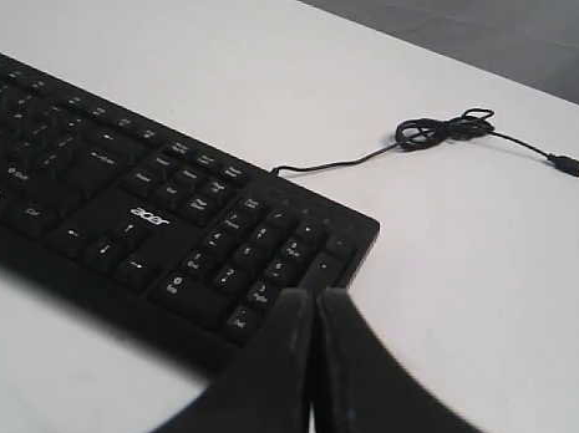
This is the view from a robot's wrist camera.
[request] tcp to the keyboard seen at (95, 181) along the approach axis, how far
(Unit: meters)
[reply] approx. 0.229 meters
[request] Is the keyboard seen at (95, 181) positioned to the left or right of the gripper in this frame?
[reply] left
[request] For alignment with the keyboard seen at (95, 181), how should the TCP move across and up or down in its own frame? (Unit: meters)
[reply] left by 0.118 meters / down by 0.041 meters
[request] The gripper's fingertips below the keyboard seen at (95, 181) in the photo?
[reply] yes
